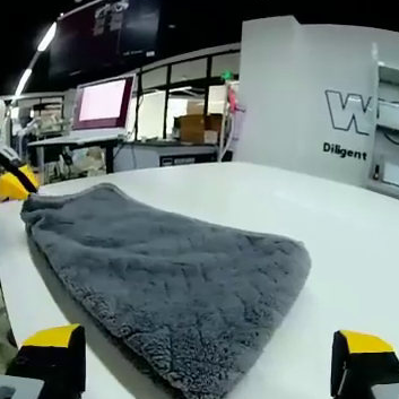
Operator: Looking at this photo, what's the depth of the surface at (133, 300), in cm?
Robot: 13.0
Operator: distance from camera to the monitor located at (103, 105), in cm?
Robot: 88.1
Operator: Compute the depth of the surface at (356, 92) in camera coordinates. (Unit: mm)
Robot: 2062
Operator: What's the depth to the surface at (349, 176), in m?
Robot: 2.302
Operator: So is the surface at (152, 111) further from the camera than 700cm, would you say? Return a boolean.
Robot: false
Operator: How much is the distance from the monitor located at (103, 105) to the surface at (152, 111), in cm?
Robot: 430.7
